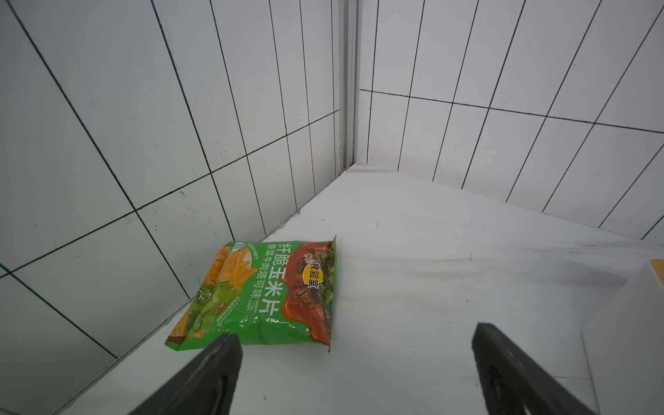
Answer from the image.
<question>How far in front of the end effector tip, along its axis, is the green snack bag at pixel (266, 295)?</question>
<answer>9.7 cm ahead.</answer>
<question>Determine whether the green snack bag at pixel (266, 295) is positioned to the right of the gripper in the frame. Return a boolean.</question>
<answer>False</answer>
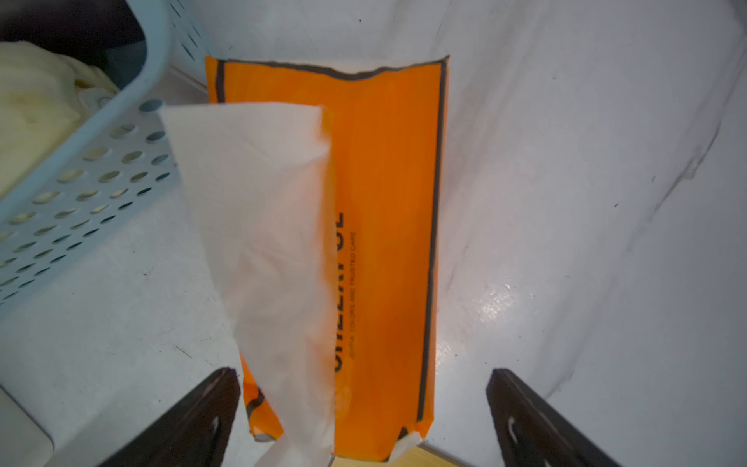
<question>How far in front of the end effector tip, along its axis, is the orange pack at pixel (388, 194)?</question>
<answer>2.6 cm ahead.</answer>
